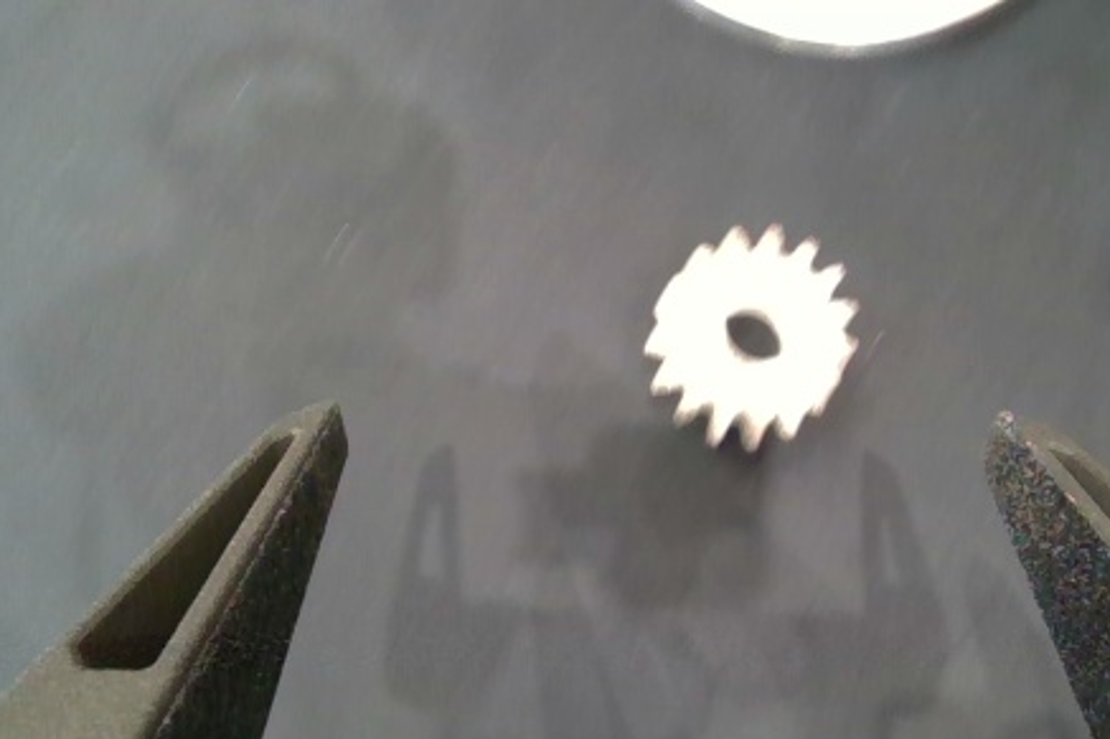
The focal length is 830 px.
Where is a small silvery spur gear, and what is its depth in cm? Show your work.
Position in the image: (740, 280)
Opposite edges: (707, 409), (808, 240)
Size in the image = √((808 - 707)² + (409 - 240)²) = 197 px
Real size ≈ 4.3 cm
Distance from the camera = focal length · real size / size in the image = 830 · 4.3 / 197 = 18.1 cm
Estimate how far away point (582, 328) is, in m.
0.201
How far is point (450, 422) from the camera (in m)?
0.201
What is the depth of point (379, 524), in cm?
20.1
